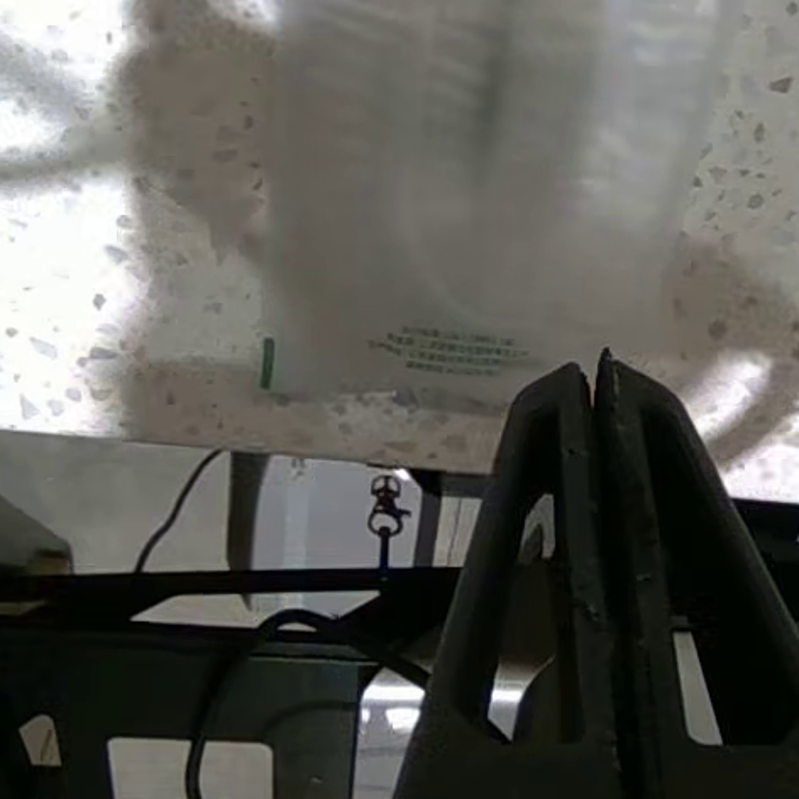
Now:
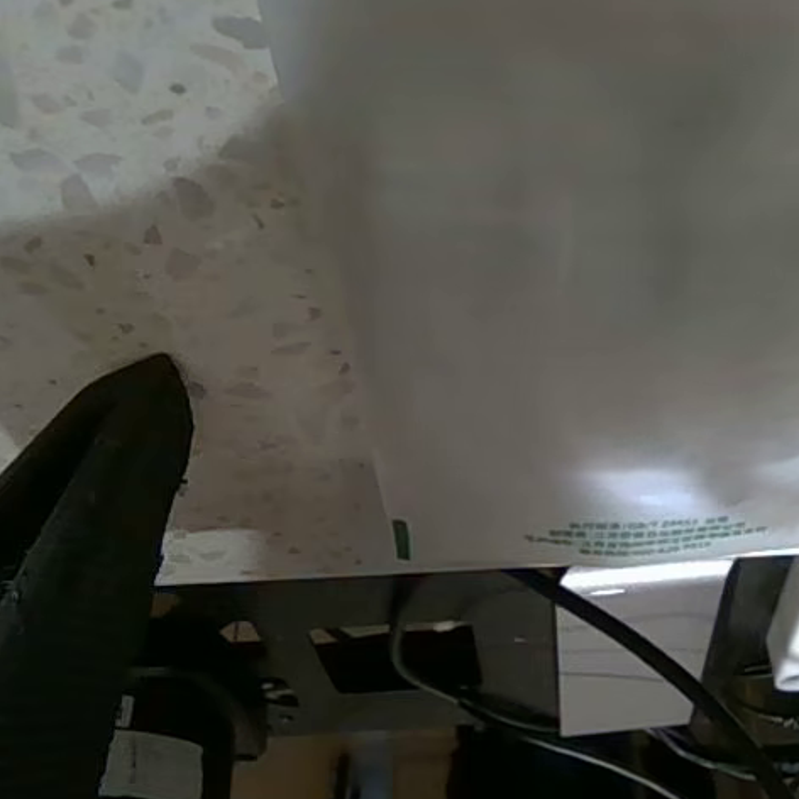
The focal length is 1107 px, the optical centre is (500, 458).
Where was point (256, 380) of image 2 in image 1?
[192, 180]
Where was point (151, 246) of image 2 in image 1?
[154, 32]
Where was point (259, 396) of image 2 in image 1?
[190, 201]
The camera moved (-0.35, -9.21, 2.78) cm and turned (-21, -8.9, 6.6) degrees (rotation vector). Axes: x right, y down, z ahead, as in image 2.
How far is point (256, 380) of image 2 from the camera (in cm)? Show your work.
In image 1: (192, 180)
Lens distortion: small
Corrected for the turn = (192, 180) rotated by (21, 8.9, -6.6) degrees = (277, -263)
Disparity in y = -263 - 380 = -643 px
Pixels from centre = -263 - 458 = -721 px
Depth = (focal length * move down - pixels from centre * move ahead) / disparity = (1107 * (-9.21) - (-721) * 2.78) / (-643) = (-10195.47 - (-2004.38)) / (-643) = -8191.09 / (-643) = 12.7 cm
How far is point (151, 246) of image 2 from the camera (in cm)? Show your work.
In image 1: (154, 32)
Lens distortion: small
Corrected for the turn = (154, 32) rotated by (21, 8.9, -6.6) degrees = (197, -457)
Disparity in y = -457 - 246 = -703 px
Pixels from centre = -457 - 458 = -915 px
Depth = (focal length * move down - pixels from centre * move ahead) / disparity = (1107 * (-9.21) - (-915) * 2.78) / (-703) = (-10195.47 - (-2543.7)) / (-703) = -7651.77 / (-703) = 10.9 cm
